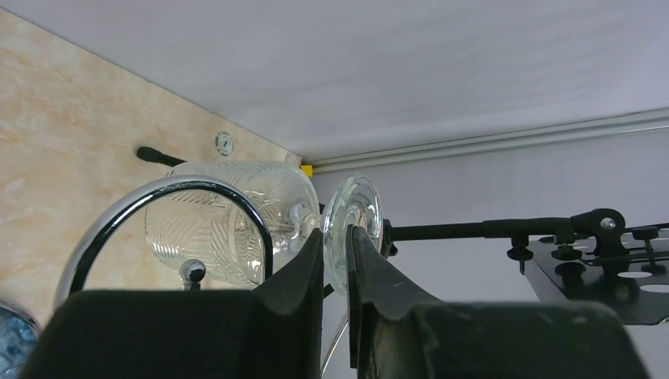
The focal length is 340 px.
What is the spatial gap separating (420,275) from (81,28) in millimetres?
685

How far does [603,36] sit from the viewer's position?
0.402 metres

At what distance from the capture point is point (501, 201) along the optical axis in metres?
0.696

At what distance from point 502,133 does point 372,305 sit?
71.7 centimetres

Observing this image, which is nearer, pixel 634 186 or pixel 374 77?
pixel 374 77

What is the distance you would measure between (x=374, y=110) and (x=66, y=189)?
441 mm

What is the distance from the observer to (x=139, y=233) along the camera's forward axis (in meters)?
0.421

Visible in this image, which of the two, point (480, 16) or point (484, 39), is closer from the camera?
point (480, 16)

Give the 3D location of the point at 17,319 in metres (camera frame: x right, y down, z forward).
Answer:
(-0.280, 0.113, 0.294)

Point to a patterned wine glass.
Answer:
(229, 221)

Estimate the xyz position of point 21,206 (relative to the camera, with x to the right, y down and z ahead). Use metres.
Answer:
(-0.299, 0.016, 0.316)

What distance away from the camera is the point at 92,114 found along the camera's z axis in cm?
38.3

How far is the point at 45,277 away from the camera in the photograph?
327mm

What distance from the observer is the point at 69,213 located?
0.352 m

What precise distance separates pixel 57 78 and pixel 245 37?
0.657 ft

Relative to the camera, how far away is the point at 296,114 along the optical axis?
596mm

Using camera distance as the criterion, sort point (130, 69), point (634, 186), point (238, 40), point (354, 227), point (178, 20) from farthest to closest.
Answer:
point (634, 186)
point (130, 69)
point (238, 40)
point (178, 20)
point (354, 227)

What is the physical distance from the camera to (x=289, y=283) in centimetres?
8.5
